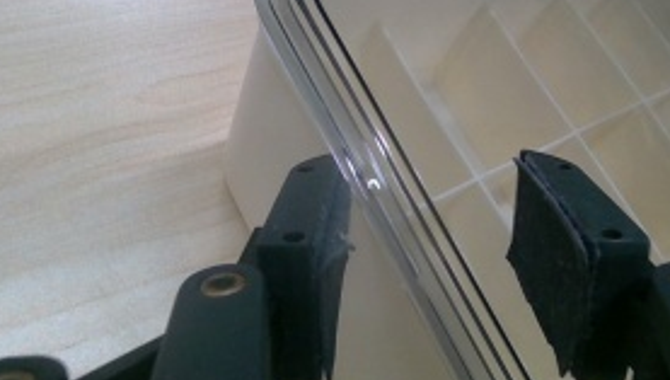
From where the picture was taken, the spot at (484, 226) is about 0.17 m away.
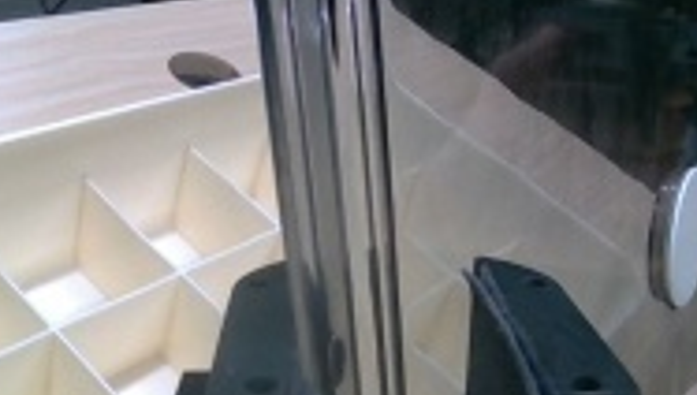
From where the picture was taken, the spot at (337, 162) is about 0.08 m away.
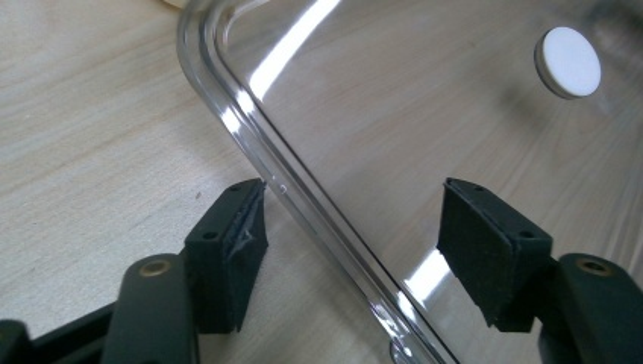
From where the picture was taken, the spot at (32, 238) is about 0.09 m away.
